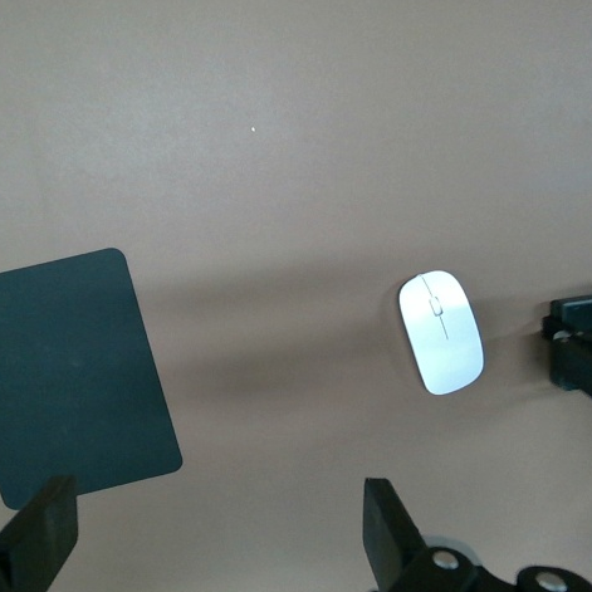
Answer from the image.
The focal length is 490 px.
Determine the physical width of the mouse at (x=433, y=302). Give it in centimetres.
I'd estimate 6.0 centimetres.
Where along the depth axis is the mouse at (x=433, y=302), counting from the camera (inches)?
16.2 inches or so.
